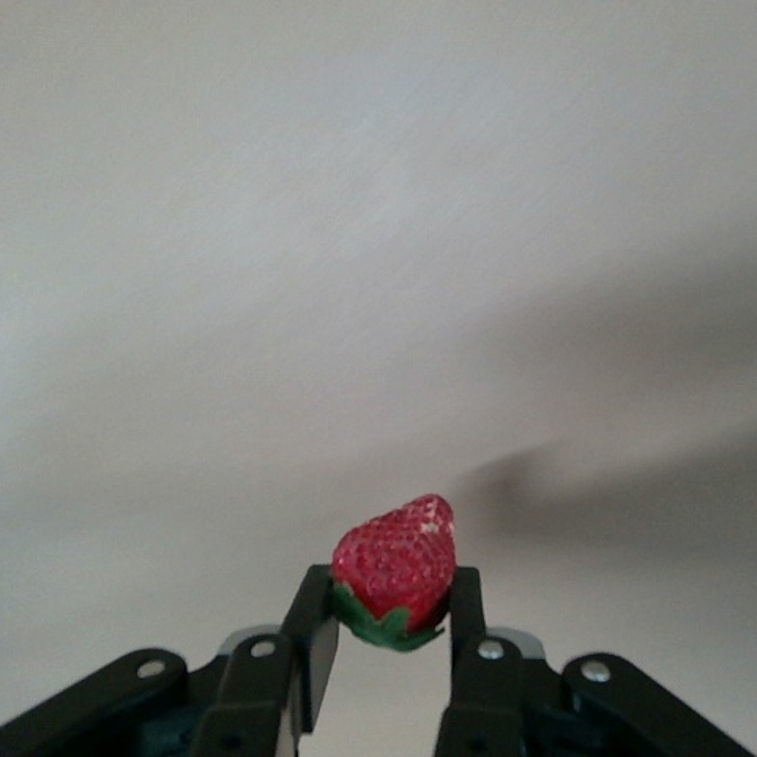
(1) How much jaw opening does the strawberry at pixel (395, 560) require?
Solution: 29 mm
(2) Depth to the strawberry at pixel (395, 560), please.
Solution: 140 mm
